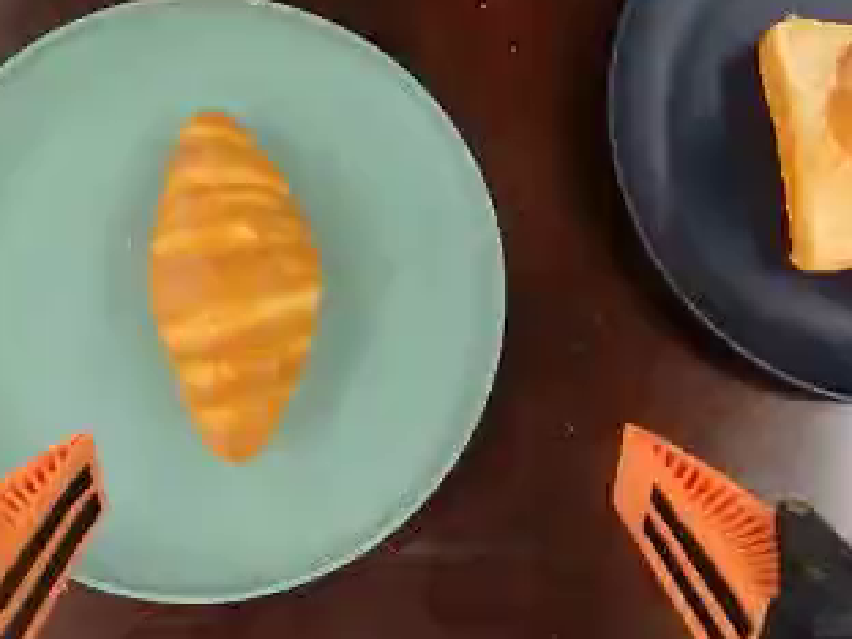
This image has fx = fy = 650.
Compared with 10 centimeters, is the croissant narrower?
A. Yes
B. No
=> A.
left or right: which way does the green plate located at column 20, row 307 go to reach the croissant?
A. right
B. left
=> A.
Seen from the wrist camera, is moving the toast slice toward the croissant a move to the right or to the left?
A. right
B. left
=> B.
